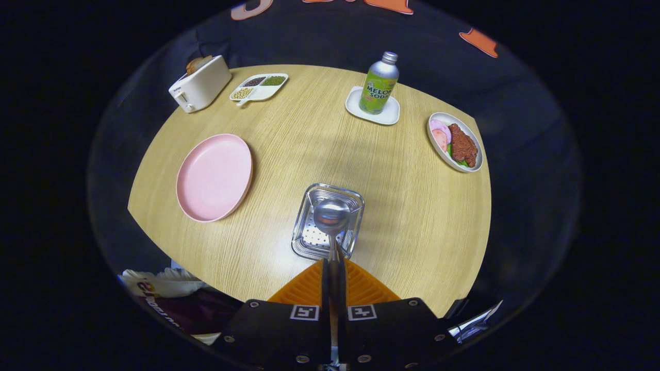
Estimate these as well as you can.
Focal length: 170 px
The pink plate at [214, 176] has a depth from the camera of 12 in.
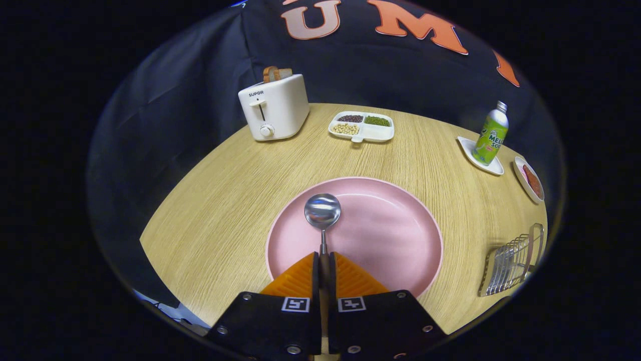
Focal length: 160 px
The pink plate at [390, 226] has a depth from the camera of 8 in.
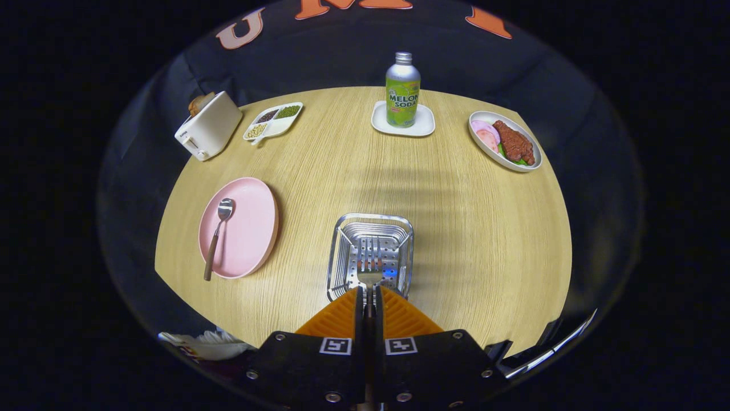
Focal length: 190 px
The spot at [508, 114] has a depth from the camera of 15 in.
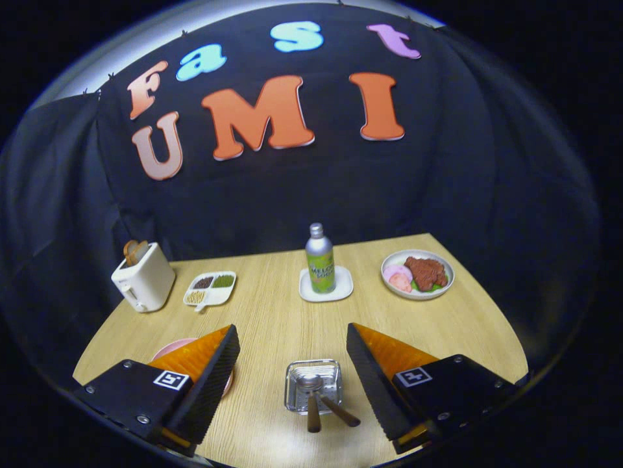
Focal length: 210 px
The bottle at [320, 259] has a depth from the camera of 18 in.
